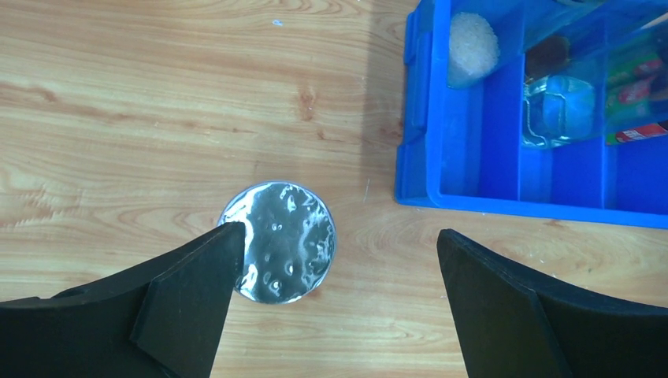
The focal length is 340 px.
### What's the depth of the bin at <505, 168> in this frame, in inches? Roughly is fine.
Approximately 12 in

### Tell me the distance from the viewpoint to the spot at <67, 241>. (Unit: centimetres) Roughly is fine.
Approximately 27 cm

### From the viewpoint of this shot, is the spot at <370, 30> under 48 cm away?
Yes

